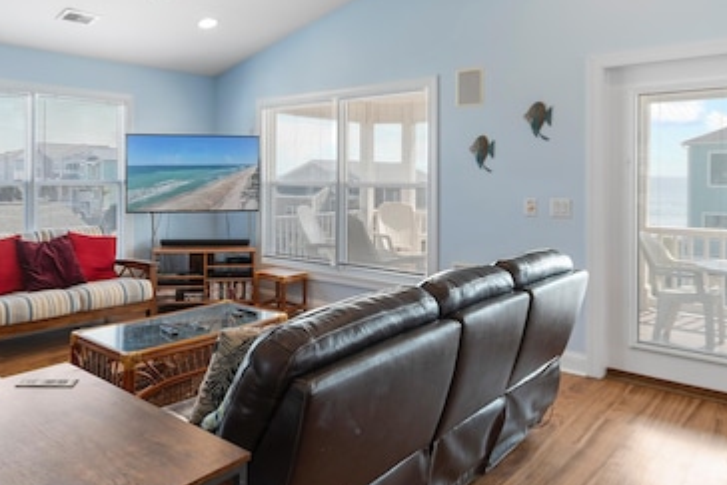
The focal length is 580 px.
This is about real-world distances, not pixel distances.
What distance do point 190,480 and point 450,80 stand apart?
12.8 feet

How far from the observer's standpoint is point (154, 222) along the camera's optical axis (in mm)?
5542

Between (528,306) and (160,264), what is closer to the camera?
(528,306)

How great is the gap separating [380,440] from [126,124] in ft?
15.2

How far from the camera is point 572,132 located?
4.07 m

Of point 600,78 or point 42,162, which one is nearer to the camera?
point 600,78

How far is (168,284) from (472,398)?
3.46 m

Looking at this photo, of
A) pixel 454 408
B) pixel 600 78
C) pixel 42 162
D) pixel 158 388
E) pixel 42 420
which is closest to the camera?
pixel 42 420

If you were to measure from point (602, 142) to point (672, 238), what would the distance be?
27.8 inches

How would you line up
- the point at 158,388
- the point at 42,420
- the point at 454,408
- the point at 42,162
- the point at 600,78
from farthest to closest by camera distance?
the point at 42,162
the point at 600,78
the point at 158,388
the point at 454,408
the point at 42,420

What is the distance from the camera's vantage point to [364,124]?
17.0ft

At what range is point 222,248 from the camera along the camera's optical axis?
521 cm

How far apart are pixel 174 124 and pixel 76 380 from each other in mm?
4642

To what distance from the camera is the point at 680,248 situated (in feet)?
13.1

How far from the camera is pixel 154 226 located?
5.50 m

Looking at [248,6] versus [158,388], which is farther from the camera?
[248,6]

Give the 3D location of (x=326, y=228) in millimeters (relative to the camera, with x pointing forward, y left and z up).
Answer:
(5530, 374, 138)

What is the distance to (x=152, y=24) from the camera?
4.52 meters

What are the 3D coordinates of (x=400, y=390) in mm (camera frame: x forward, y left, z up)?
(1725, -89, -409)

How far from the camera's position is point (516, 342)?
97.8 inches

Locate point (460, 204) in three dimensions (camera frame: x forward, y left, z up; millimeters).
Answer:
(4593, -693, 299)

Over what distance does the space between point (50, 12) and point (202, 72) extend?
2112mm

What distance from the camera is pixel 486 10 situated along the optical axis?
14.1 feet
